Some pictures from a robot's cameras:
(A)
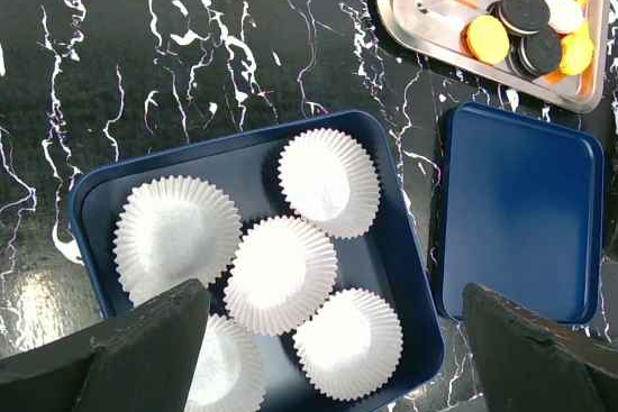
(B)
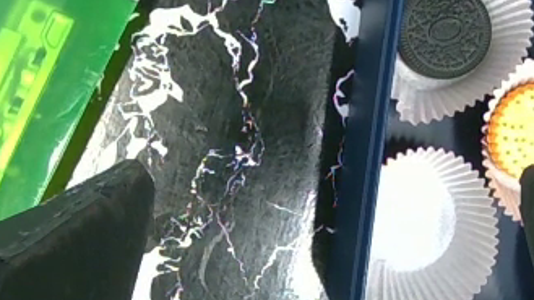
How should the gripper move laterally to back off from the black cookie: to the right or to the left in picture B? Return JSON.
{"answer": "left"}
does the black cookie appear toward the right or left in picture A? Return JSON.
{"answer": "right"}
